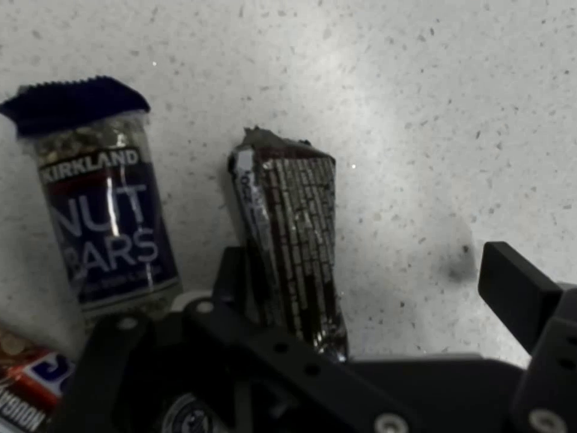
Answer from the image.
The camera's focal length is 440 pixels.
Find the depth of the surface at (201, 134). Report lengths in millimetres.
Answer: The surface at (201, 134) sits about 155 millimeters away.
Is the Kirkland nut bar at (112, 223) less than 300 millimeters out from the lens? Write 1 for yes and 0 for no.
Answer: 1
Camera-to-brown foil-wrapped bar at (296, 234) range? Report lengths in millimetres.
Answer: Roughly 139 millimeters from the viewpoint.
How distant is the surface at (272, 102) from the brown foil-wrapped bar at (296, 234)? Report lengths in millimetres.
Answer: Roughly 50 millimeters in a straight line.
If you measured from the camera, would the surface at (272, 102) or the surface at (78, 371) be closer?
Answer: the surface at (78, 371)
What's the as-the-crow-flies distance from the Kirkland nut bar at (112, 223) to the surface at (36, 152)? Report lengths in millimetres.
Answer: About 35 millimeters apart.
Not the pixel distance, the real one: how far is the surface at (288, 260) from the surface at (150, 133)? Report lengths in millimetres.
Answer: Estimated: 67 millimeters.
